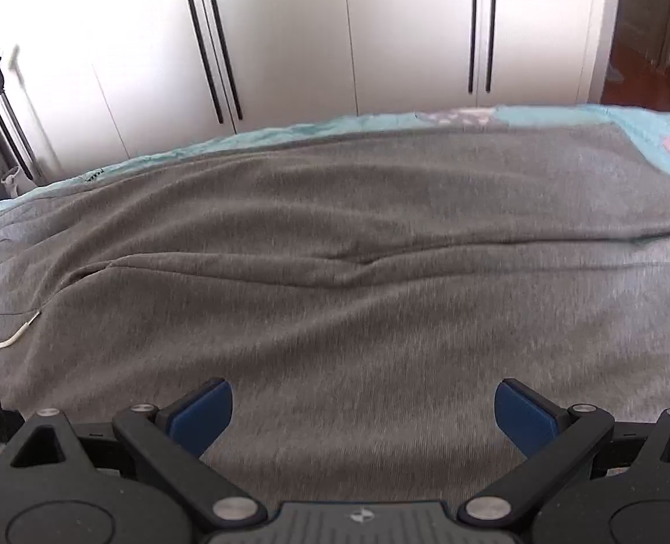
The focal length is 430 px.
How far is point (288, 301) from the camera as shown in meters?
0.32

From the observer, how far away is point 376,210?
0.38 metres

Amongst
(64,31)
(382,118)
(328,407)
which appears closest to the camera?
(328,407)

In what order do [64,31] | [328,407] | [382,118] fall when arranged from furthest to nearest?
1. [64,31]
2. [382,118]
3. [328,407]

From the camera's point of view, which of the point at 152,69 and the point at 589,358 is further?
the point at 152,69

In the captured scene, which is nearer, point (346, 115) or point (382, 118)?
point (382, 118)

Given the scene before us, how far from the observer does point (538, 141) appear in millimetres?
446

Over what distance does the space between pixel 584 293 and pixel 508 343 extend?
0.09m

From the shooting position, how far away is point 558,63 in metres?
1.29

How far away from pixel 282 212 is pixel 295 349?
11.9 cm

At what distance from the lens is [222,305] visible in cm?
32.0

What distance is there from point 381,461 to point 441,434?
1.62 inches

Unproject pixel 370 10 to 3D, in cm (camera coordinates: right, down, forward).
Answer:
(10.1, -84.5, 121.2)

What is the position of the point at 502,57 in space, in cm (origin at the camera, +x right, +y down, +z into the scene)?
(56.8, -75.6, 129.9)

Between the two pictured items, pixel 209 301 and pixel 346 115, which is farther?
pixel 346 115

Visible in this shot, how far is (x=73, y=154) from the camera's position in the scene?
61.36 inches

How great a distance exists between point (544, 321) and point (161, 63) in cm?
150.5

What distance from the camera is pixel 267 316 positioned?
0.31 meters

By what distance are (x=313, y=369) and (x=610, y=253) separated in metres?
0.28

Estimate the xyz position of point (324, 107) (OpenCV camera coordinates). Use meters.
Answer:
(-0.043, -0.579, 1.454)

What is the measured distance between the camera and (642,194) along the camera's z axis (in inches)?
14.57

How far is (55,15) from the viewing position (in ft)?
3.71

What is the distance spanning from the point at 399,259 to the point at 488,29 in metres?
1.29
